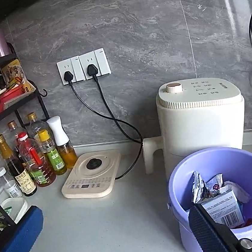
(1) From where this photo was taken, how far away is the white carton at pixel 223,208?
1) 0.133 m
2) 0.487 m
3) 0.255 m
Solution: 3
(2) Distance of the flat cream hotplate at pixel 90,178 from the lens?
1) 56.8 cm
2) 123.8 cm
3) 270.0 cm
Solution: 1
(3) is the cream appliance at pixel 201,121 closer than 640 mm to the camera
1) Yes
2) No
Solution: 1
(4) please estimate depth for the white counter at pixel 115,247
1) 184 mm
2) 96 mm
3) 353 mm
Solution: 3
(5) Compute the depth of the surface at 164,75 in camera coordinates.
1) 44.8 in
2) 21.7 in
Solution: 2
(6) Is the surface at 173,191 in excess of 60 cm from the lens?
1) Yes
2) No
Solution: 2
